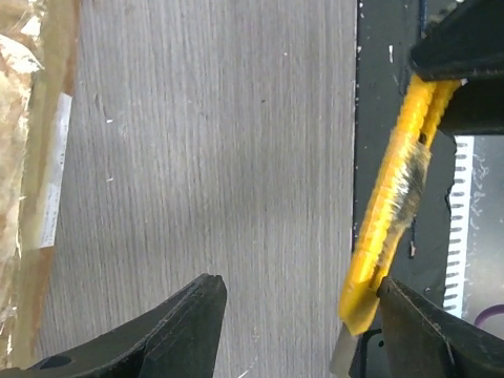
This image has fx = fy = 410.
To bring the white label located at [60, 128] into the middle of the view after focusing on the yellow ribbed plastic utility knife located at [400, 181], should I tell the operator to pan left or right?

left

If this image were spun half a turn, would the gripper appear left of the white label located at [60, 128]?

yes

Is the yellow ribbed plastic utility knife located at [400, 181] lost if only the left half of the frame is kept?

yes

